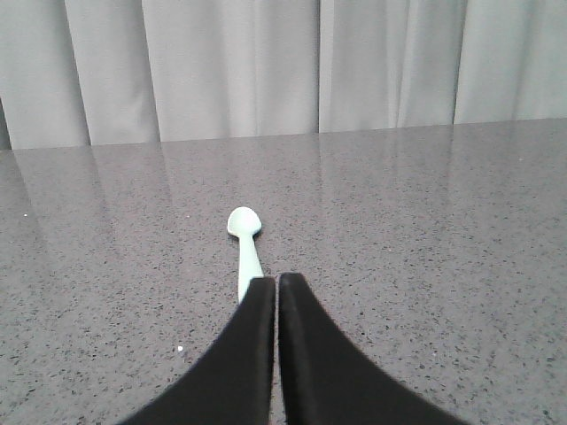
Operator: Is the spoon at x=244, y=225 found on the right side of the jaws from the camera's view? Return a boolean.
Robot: False
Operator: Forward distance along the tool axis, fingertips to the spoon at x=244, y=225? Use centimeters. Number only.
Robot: 26.9
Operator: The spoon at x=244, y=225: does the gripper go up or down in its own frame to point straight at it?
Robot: down
